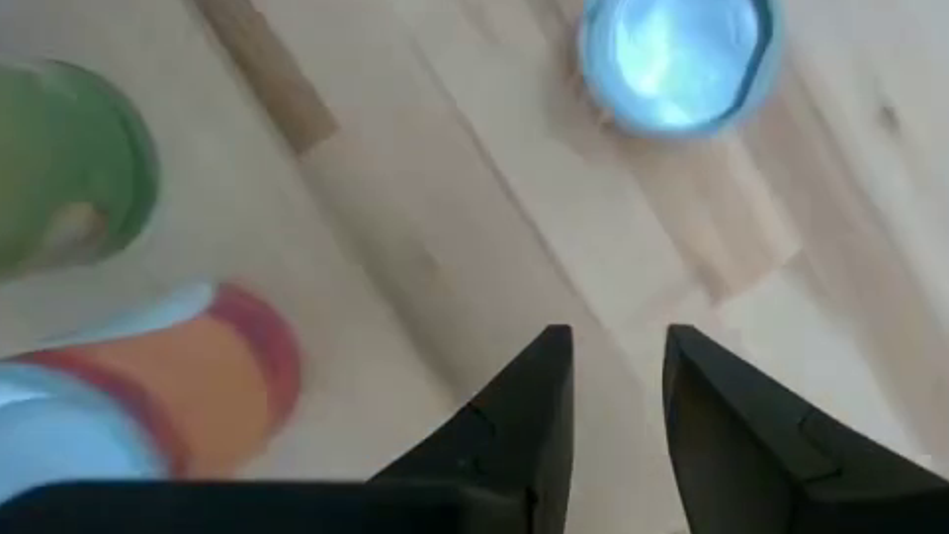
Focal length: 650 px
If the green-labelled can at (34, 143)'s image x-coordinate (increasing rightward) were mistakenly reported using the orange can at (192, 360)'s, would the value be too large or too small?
too large
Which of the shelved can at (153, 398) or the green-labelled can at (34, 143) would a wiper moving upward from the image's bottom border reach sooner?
the shelved can
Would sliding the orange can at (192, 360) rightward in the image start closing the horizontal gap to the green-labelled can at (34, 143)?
no
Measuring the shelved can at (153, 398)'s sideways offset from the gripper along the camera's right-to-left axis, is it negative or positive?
positive
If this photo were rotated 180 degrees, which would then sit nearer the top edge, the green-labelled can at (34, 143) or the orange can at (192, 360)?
the orange can
